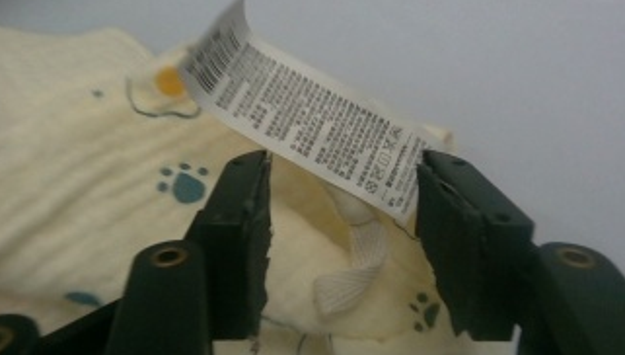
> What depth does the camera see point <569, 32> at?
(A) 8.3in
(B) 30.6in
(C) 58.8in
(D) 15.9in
(A)
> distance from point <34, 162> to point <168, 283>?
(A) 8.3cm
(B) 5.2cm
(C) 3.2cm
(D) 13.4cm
(D)
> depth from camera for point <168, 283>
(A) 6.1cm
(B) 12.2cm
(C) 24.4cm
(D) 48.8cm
(A)
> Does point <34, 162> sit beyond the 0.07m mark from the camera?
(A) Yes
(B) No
(A)
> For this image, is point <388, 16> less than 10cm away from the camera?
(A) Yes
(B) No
(B)
